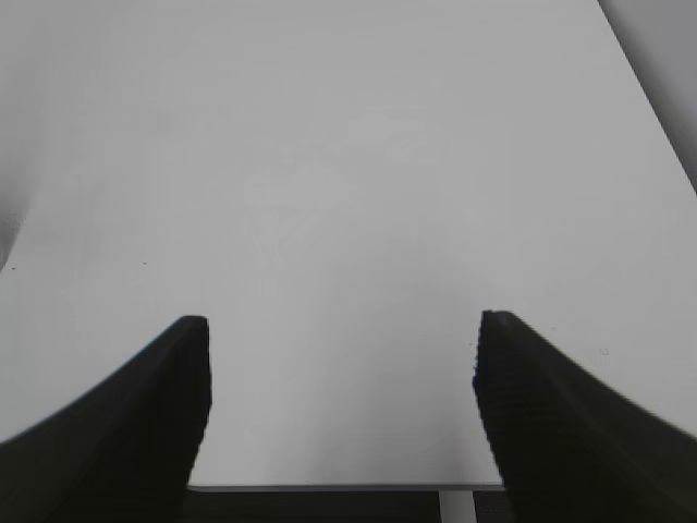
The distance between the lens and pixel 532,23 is 60.3 centimeters.
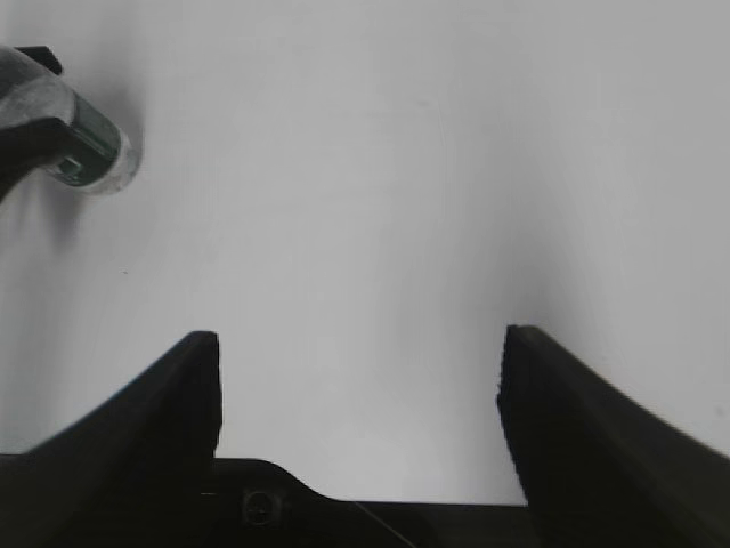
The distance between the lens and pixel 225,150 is 44.7 centimeters.
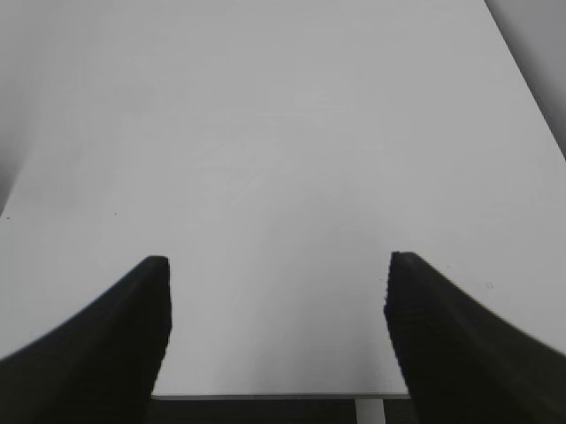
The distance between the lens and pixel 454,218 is 41.3 centimeters.
